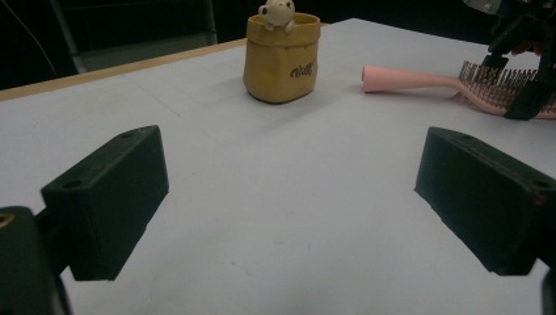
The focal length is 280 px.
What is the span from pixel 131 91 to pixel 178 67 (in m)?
0.085

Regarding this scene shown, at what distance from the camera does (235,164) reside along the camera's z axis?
0.718 ft

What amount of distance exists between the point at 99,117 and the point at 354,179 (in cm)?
24.6

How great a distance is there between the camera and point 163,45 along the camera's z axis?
5.427 feet

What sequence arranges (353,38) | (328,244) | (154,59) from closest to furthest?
(328,244), (154,59), (353,38)

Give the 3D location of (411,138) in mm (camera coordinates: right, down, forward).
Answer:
(121, -17, 255)

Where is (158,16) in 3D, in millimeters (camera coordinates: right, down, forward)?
(-666, -788, 1577)

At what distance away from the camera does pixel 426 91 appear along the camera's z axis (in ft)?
1.119

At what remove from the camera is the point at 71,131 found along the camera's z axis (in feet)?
0.826

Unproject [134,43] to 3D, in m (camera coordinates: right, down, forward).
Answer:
(-0.788, -0.626, 1.556)

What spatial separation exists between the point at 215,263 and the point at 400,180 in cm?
14.2

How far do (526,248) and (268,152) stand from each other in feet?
0.602

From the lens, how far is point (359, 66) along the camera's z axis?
406 mm

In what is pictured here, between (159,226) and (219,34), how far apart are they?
5.884 feet

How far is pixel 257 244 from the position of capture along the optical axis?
0.525 ft

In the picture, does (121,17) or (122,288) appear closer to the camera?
(122,288)

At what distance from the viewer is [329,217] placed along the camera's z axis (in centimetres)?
17.8

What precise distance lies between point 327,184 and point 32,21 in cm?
159.0

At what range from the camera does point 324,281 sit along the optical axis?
0.469ft

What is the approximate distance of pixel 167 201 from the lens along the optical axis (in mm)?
186

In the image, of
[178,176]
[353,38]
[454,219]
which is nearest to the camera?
[454,219]

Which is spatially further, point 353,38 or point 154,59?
point 353,38

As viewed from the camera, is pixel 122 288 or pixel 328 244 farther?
pixel 328 244
